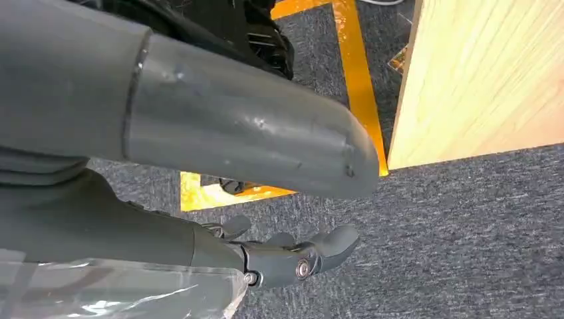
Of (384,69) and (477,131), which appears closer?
(477,131)

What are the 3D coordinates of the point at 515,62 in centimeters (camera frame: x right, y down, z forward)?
(24.0, -10.2, 29.3)

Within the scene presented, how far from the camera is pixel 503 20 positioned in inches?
9.25

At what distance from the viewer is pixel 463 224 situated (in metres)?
0.583

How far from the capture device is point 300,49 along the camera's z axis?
814 millimetres

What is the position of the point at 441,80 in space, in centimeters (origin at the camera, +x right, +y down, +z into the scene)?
(17.4, -8.9, 31.2)

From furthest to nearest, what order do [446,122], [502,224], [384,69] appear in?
1. [384,69]
2. [502,224]
3. [446,122]

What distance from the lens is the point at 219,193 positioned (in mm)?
762

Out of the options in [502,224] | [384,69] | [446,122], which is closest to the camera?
[446,122]

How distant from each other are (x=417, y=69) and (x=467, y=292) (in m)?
0.485

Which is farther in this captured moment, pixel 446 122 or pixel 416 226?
pixel 416 226

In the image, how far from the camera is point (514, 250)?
0.548 m

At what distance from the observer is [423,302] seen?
1.849 feet

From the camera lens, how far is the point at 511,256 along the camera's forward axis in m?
0.547

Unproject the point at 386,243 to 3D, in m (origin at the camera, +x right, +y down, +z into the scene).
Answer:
(0.222, 0.176, 0.614)

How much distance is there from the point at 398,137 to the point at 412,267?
291 millimetres

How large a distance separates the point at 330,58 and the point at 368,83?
5.08 inches

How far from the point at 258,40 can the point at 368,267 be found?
51.6 centimetres

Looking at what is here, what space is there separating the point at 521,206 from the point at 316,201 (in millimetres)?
411

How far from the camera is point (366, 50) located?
758 mm

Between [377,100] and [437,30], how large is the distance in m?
0.487

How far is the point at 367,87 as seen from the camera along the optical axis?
730 millimetres
